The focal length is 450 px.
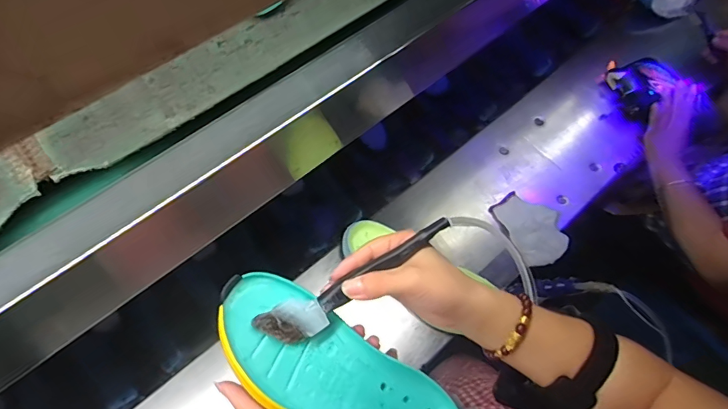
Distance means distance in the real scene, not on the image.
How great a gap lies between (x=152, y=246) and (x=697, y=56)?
1.24 meters

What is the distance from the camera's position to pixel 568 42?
3.558ft

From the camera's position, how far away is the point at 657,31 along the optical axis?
107.8 centimetres

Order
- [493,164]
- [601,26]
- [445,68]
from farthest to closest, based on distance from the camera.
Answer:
[601,26] → [445,68] → [493,164]

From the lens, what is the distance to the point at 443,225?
37.3cm

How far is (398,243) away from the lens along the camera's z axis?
14.81 inches

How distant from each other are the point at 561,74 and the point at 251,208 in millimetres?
722

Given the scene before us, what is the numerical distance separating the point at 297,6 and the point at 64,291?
1.904 ft

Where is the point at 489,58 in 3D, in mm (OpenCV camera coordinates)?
(288, -335, 1037)

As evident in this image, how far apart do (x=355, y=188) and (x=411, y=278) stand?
560mm

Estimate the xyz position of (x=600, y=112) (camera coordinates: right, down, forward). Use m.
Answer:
(0.501, -0.194, 0.955)

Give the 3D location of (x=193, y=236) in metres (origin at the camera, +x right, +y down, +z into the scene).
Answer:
(-0.304, 0.057, 0.805)

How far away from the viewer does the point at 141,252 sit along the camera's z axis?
0.77 meters

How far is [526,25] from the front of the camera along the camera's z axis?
1.02m

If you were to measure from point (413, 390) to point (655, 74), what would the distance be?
87.3cm

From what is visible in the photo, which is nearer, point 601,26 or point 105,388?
point 105,388

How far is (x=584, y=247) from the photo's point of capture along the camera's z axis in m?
1.01

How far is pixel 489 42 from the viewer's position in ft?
3.29

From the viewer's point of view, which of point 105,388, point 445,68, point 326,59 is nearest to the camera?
point 326,59

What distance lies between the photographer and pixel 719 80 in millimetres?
1081

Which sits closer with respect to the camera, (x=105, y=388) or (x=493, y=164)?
(x=105, y=388)

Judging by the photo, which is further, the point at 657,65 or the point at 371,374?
the point at 657,65

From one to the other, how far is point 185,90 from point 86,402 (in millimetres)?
579
